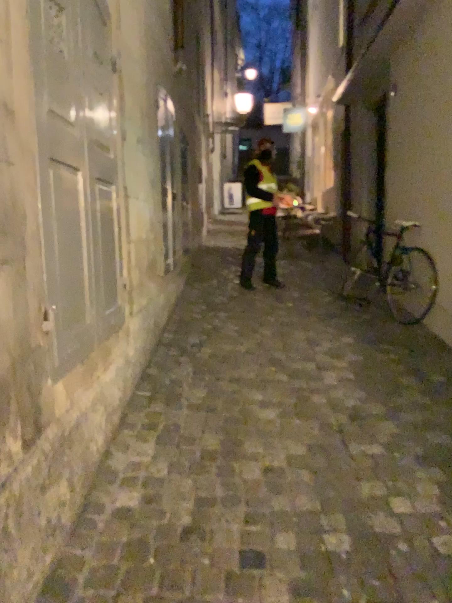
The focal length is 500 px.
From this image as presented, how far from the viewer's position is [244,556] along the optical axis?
170 centimetres

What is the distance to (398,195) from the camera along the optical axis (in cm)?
461

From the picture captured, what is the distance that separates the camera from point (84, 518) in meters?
1.84

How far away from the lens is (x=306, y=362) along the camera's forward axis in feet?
11.5

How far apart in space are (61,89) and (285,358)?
2.39 meters

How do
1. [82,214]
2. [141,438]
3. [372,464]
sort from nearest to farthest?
[82,214] → [372,464] → [141,438]

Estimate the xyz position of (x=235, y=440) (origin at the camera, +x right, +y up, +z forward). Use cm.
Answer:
(5, -72, 244)

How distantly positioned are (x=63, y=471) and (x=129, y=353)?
1.24 meters

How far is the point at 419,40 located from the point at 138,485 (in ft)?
13.0

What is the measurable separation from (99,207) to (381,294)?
3.40 metres

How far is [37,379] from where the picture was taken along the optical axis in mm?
1575

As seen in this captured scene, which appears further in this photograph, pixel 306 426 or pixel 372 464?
pixel 306 426

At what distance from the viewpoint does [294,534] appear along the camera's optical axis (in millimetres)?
1808

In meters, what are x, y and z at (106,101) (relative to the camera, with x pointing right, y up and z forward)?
(-0.60, 0.97, 2.48)

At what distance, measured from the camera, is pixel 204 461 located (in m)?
2.24

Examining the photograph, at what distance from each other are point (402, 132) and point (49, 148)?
366 cm

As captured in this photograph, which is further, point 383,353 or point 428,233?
point 428,233

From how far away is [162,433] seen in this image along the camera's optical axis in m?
2.48

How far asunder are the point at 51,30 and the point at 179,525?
183cm

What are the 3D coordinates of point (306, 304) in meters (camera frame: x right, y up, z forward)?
(0.82, -0.09, 4.99)

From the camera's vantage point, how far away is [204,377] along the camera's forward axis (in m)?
3.23

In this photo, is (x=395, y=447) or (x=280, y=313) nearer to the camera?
(x=395, y=447)

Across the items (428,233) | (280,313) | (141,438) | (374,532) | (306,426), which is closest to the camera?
(374,532)
